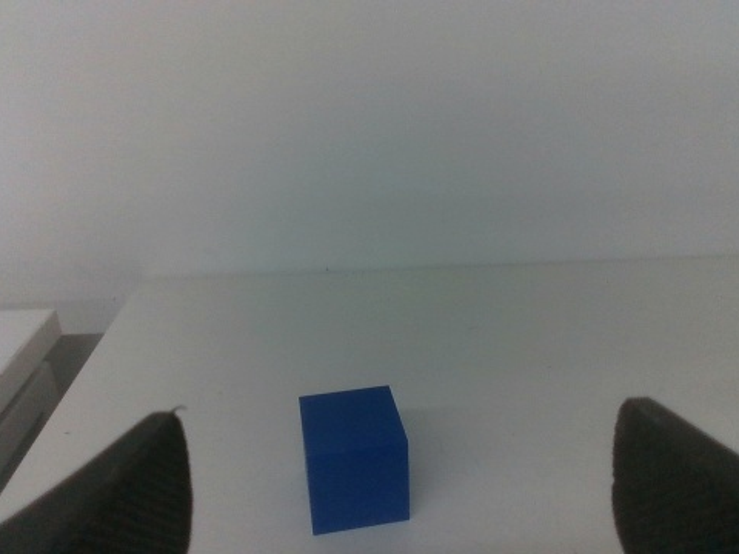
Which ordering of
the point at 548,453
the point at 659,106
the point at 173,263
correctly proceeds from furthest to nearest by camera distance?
the point at 173,263, the point at 659,106, the point at 548,453

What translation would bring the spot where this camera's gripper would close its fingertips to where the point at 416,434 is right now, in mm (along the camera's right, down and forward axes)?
(23, 64, 302)

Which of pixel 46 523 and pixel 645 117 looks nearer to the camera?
pixel 46 523

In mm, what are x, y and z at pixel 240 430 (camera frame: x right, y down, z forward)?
(-79, 94, 431)

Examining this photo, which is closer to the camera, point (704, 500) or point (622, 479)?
point (704, 500)

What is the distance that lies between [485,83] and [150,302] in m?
0.333

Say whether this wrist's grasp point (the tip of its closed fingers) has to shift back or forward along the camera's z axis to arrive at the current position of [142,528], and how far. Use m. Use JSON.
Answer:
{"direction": "back", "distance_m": 0.021}

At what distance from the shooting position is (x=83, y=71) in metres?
0.554

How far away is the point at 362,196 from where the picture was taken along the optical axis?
0.605 metres

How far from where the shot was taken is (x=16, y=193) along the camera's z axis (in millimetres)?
598

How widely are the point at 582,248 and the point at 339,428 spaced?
14.69 inches

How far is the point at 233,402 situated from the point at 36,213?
0.931ft

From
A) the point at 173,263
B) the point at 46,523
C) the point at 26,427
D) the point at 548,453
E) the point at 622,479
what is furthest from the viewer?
the point at 173,263

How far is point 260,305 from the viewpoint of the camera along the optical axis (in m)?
0.584

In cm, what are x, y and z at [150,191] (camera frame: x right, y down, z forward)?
(-18.8, -7.3, 60.0)

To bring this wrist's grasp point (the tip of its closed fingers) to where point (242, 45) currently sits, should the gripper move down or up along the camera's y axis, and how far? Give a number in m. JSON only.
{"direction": "up", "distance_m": 0.212}

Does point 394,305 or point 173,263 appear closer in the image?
point 394,305

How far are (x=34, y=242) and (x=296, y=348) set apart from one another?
0.274m

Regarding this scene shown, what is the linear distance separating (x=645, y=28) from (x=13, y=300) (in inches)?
23.32

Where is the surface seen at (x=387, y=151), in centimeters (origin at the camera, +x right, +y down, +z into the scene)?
(1.5, -10.6, 58.8)

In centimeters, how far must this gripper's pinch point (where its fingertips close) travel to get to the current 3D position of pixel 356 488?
22.9

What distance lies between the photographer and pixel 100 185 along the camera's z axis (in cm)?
59.7

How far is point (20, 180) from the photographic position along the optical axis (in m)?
0.594

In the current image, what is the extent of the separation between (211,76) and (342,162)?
0.409 ft

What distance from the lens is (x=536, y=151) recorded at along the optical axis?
59.1 centimetres

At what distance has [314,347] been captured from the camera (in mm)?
519

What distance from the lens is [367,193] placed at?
0.604 m
